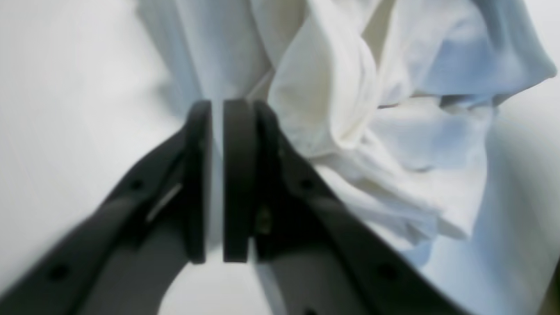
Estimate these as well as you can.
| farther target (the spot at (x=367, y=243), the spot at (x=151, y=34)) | spot at (x=151, y=34) |
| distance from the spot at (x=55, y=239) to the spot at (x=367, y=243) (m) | 0.108 |
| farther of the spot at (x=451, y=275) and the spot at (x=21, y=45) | spot at (x=451, y=275) |
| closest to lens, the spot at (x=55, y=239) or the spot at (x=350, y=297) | spot at (x=350, y=297) |
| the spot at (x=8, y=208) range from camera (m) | 0.118 |
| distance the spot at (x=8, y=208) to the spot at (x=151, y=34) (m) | 0.091 |
